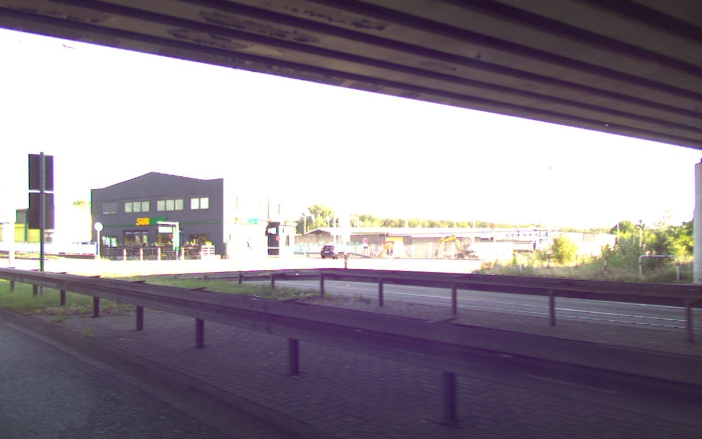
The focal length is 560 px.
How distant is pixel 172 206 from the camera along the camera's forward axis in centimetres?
5434

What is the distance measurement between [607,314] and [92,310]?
11.0 m

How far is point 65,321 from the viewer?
30.7ft

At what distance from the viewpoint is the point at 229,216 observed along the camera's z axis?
52.2 meters

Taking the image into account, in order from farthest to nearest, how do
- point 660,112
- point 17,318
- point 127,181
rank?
point 127,181
point 660,112
point 17,318

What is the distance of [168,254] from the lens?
165ft

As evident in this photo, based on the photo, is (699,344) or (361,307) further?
(361,307)

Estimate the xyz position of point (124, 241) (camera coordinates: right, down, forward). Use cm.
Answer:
(-2340, 219, 5741)

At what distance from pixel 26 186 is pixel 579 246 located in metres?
34.6

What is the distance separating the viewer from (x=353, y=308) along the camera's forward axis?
11.3 m

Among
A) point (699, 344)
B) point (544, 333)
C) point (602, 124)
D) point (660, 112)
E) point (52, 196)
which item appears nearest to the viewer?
point (699, 344)

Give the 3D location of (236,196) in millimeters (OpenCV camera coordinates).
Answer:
(-10935, -2124, 53149)

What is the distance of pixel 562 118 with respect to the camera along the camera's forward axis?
16.1 meters

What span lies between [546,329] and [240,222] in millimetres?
46979

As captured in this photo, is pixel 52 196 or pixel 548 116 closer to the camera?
pixel 52 196

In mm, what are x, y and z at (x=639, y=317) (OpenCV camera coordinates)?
(6062, 2017, 11714)

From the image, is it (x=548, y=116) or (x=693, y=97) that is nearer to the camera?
(x=693, y=97)

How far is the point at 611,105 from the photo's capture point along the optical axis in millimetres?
14664

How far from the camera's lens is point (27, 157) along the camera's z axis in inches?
538

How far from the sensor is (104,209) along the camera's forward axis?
58545 millimetres

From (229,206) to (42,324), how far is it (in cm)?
4378

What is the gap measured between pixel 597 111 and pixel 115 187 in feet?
173

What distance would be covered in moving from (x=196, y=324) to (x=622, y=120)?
13.5 metres
